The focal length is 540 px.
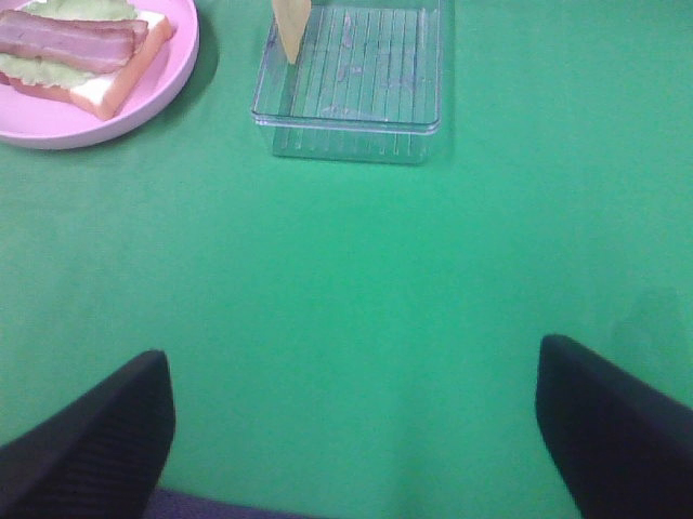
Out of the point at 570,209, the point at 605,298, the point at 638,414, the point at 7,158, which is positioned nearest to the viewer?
the point at 638,414

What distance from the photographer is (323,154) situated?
16.11 inches

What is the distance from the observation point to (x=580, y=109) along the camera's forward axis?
0.432m

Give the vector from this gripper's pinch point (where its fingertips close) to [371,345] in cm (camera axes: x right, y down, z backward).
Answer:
(1.6, 3.6, -22.6)

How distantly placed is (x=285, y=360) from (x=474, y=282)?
0.445ft

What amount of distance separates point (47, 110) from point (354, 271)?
0.285 meters

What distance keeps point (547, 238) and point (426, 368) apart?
0.128m

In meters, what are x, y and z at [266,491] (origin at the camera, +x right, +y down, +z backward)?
(-0.045, 0.143, -0.310)

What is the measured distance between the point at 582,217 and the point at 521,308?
8.6 centimetres

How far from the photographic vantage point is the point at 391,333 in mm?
350

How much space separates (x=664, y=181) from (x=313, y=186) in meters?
0.256

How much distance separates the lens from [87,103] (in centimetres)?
42.5

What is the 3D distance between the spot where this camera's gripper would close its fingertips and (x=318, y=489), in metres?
0.220

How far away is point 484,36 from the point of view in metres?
0.474

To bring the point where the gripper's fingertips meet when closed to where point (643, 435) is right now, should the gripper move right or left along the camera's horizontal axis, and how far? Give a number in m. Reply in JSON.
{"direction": "right", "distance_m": 0.044}

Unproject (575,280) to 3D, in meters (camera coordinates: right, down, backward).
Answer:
(0.152, 0.027, -0.363)

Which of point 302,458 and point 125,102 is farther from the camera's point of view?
point 125,102

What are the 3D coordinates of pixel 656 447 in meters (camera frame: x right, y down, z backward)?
(0.045, 0.030, -0.079)

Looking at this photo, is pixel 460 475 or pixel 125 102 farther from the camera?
pixel 125 102

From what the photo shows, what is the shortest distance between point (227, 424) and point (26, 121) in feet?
0.968

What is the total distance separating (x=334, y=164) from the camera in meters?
0.414

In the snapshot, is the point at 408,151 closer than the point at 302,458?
No

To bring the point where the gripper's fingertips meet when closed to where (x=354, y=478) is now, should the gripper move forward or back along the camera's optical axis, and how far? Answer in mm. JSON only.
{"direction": "forward", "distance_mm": 191}

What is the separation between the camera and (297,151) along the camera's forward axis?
410 millimetres

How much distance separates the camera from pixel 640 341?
342 millimetres

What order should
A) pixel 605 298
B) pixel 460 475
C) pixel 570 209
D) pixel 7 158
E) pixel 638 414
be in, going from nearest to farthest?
pixel 638 414 → pixel 460 475 → pixel 605 298 → pixel 570 209 → pixel 7 158

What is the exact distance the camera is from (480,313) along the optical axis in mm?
355
